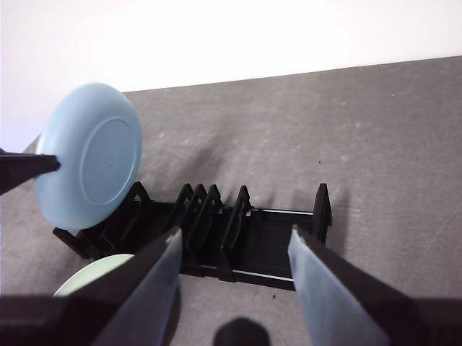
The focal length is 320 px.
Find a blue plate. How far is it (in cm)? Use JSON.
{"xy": [91, 163], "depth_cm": 40.0}
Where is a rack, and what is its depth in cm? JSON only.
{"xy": [239, 241], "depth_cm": 46.9}
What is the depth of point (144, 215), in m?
0.555
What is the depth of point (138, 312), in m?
0.085
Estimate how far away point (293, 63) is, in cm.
75.7
